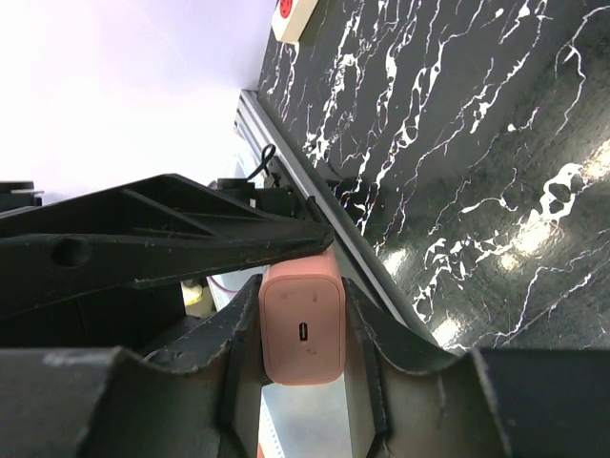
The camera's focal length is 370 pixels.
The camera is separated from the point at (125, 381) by 39 mm.
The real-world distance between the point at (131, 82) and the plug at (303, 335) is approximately 704 mm.
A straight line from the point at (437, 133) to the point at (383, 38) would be 133 mm long.
